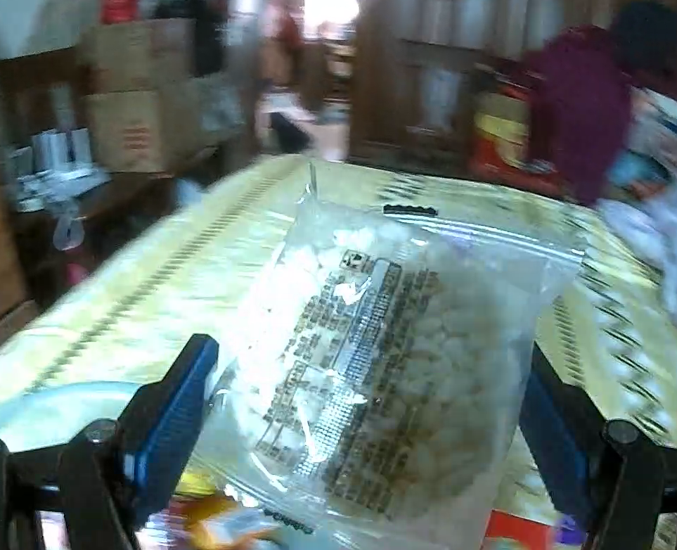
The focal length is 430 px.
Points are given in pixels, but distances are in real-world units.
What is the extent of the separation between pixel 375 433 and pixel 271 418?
24 mm

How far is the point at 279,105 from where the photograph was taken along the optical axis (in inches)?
159.36

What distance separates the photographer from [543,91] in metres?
1.430

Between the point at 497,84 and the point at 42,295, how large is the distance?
6.163ft

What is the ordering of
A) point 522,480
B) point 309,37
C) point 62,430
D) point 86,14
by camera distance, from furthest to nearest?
point 309,37, point 86,14, point 522,480, point 62,430

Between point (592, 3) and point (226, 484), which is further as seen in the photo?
point (592, 3)

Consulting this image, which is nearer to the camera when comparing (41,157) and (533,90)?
(41,157)

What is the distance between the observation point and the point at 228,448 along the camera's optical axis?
0.320 feet

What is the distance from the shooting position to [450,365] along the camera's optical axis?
9.5 cm

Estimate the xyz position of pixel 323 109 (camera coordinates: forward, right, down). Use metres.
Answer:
(4.148, -0.166, -1.670)

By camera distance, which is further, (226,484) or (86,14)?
(86,14)

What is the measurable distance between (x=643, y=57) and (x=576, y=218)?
0.947 meters

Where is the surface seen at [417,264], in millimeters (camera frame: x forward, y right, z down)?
(104, 19, -3)

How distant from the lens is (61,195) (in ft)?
3.660

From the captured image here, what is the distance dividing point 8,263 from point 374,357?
1.264 metres

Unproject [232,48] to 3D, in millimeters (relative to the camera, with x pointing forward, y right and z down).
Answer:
(1964, -562, -1157)

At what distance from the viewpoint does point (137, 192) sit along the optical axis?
4.510 feet

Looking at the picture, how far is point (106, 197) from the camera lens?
1.290m

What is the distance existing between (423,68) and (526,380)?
2.033 meters

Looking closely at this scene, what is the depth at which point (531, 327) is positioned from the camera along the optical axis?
0.324 ft

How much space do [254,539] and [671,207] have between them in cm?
118.8

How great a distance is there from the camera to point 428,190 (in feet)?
3.960

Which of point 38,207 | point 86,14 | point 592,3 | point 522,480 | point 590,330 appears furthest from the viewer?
point 592,3
